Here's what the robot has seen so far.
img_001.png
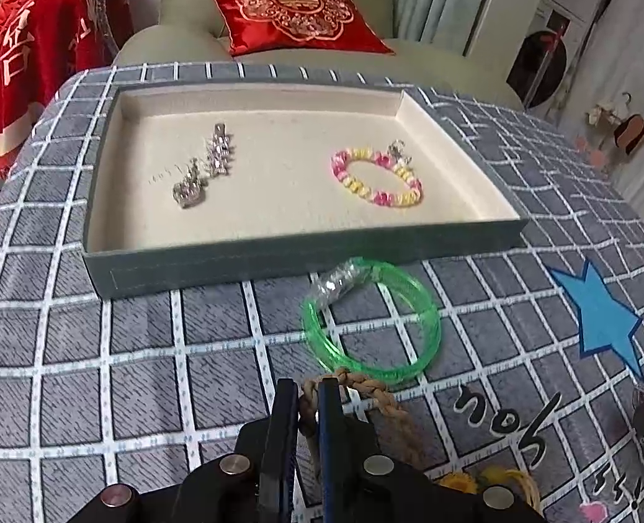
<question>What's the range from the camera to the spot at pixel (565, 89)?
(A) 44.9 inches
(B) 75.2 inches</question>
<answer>B</answer>
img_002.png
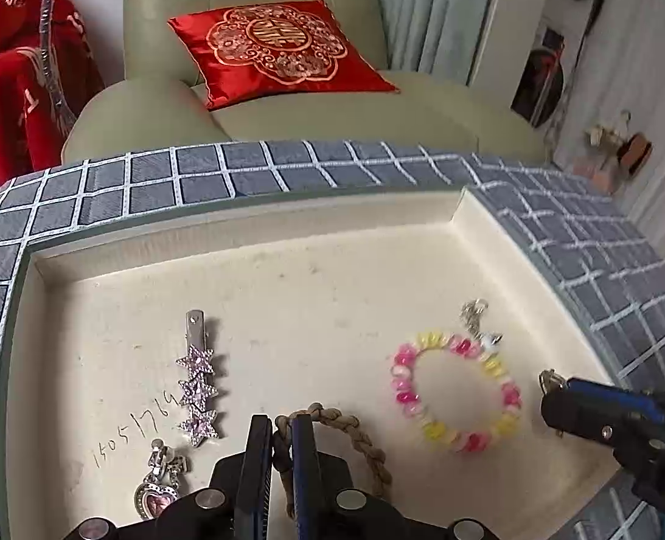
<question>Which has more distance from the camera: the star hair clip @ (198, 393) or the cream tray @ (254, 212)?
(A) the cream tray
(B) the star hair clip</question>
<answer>A</answer>
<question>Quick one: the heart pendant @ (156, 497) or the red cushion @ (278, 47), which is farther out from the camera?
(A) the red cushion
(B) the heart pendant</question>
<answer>A</answer>
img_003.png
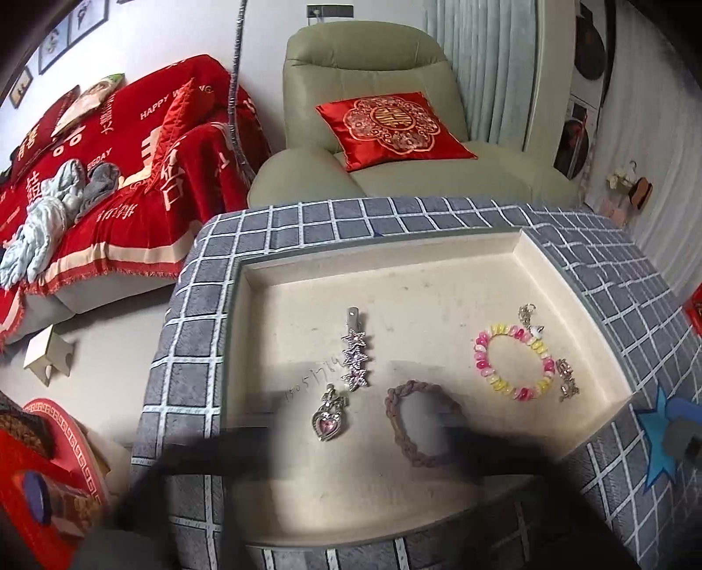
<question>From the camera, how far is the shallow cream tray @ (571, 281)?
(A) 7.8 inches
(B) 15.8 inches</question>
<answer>A</answer>
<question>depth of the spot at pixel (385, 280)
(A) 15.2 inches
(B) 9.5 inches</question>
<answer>B</answer>
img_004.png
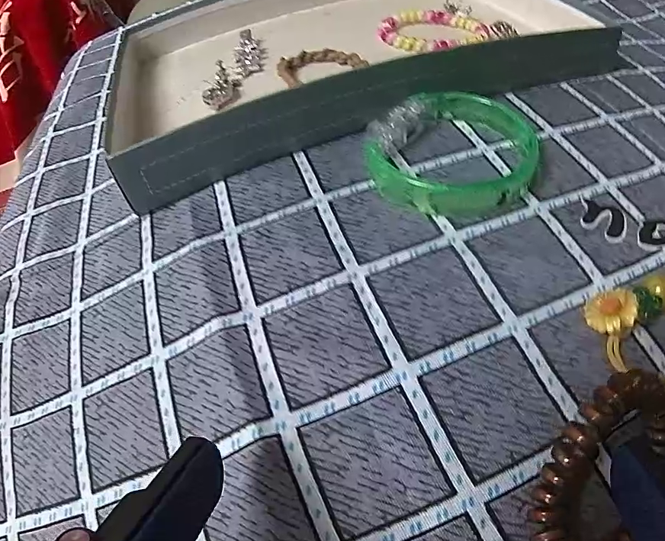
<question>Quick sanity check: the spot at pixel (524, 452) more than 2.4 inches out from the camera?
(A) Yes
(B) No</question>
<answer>A</answer>
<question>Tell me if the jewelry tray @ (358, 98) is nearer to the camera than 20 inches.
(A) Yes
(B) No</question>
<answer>A</answer>
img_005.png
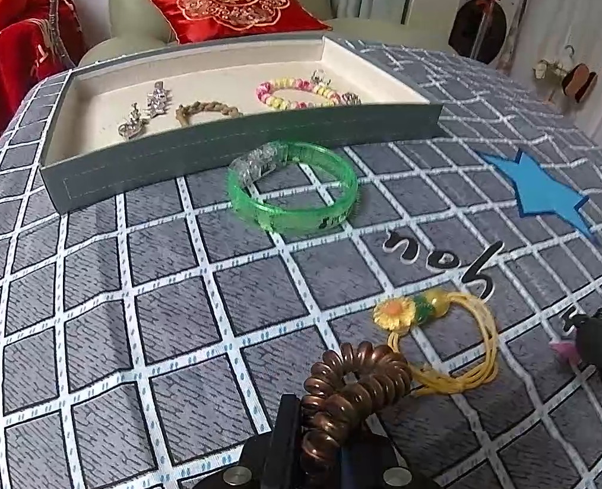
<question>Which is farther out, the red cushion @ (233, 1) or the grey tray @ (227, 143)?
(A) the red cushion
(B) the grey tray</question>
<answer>A</answer>
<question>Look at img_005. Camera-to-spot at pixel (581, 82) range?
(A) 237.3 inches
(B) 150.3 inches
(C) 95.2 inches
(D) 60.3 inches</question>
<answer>D</answer>
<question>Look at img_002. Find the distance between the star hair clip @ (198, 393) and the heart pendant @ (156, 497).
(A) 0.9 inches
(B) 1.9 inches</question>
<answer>B</answer>
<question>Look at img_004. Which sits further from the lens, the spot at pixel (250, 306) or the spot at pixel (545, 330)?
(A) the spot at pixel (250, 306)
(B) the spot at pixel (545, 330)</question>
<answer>A</answer>
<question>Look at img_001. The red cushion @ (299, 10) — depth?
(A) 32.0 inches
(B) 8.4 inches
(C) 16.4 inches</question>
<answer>A</answer>
